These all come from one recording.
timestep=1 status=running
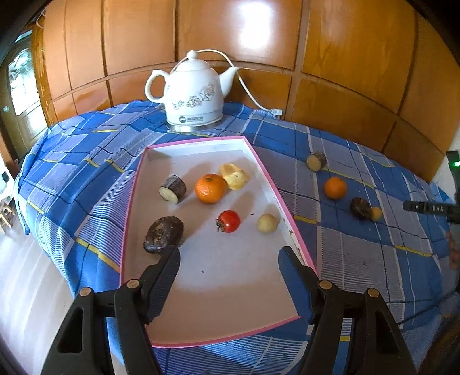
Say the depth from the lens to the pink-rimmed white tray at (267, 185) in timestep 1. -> 243 mm
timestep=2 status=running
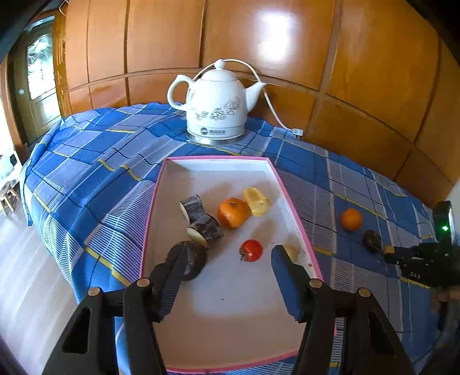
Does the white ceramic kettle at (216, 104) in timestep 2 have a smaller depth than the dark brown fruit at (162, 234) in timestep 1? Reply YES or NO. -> NO
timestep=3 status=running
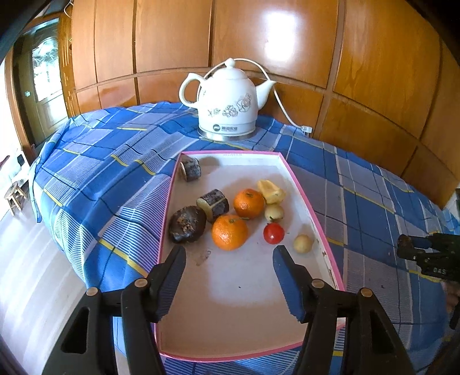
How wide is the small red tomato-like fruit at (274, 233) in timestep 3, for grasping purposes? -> 25 mm
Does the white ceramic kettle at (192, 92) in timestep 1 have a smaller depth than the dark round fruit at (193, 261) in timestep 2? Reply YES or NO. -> NO
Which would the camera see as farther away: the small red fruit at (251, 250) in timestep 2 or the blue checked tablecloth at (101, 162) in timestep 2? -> the blue checked tablecloth
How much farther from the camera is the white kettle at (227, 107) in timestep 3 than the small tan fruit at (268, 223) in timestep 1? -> 148 mm
